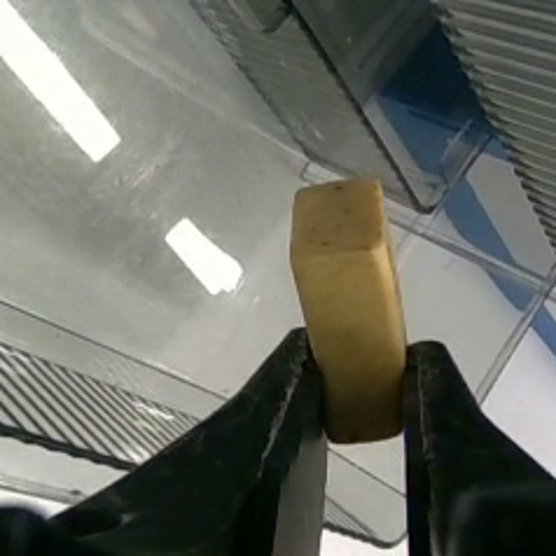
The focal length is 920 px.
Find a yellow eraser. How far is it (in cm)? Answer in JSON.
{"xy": [339, 232], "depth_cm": 12.4}
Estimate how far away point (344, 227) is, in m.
0.124
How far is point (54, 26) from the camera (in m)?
0.229
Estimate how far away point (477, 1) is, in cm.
16.1
